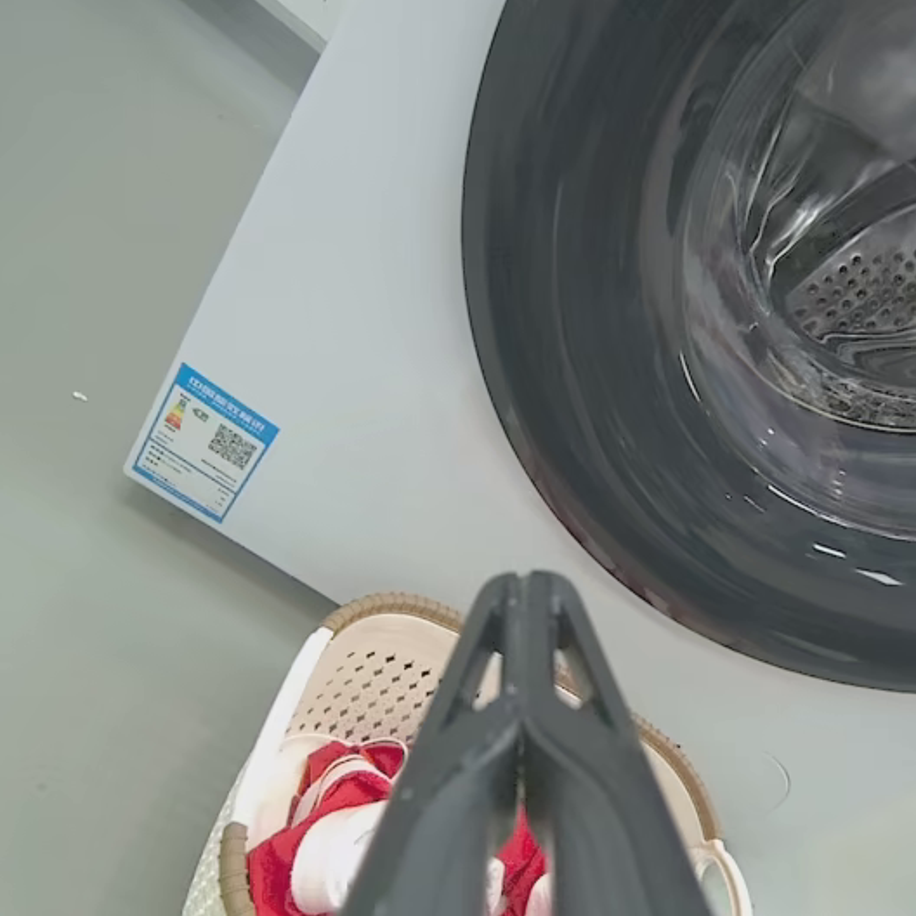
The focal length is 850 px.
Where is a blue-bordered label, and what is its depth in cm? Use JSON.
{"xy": [209, 436], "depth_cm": 56.3}
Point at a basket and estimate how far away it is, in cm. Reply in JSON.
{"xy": [379, 649], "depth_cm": 51.9}
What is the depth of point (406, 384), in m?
0.500
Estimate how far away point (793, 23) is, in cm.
35.7
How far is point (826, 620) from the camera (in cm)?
51.4
